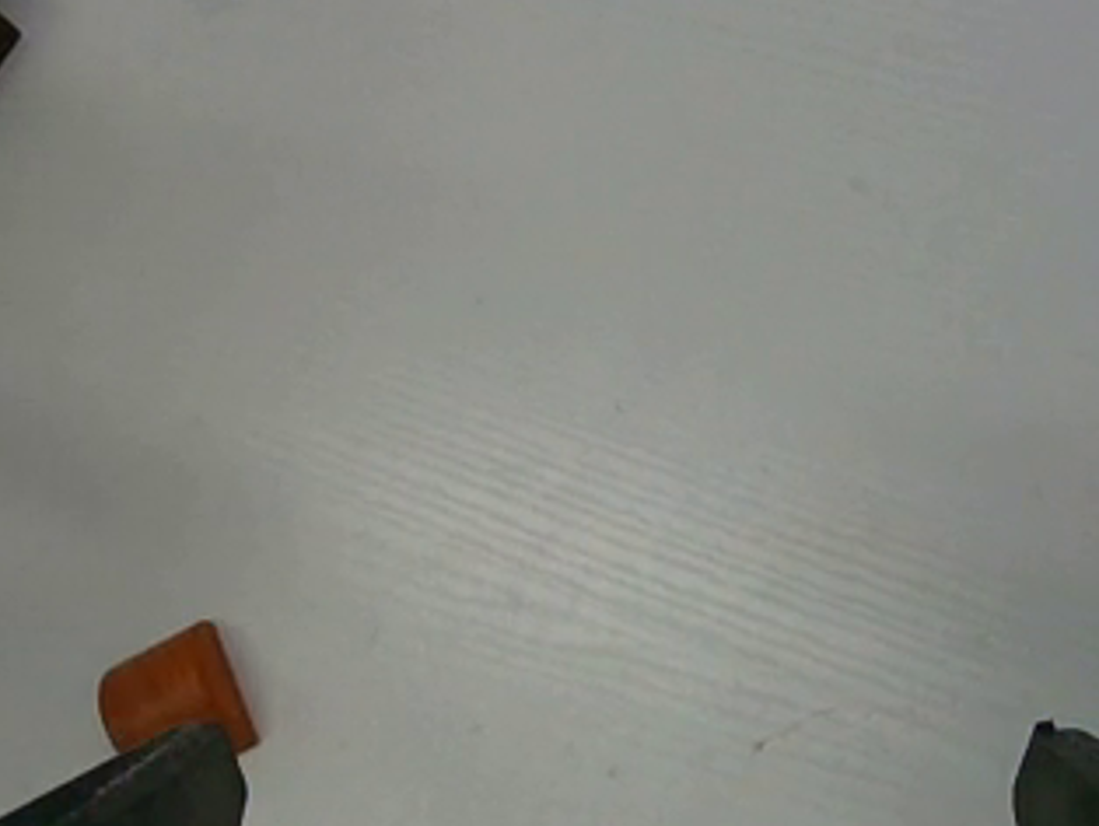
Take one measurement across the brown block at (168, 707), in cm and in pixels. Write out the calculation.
Real size ≈ 3.5 cm
Endpoints: (109, 730), (237, 681)
Apparent size = sqrt((237 - 109)^2 + (730 - 681)^2) = 137 px
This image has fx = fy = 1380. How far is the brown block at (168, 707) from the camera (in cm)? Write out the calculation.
Depth = focal length * real size / apparent size = 1380 * 3.5 / 137 = 35.3 cm
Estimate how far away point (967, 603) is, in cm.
32.2
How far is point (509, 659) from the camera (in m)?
0.342
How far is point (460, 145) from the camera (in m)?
0.369
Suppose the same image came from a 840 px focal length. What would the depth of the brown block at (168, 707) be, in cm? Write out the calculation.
Depth = focal length * real size / apparent size = 840 * 3.5 / 137 = 21.5 cm
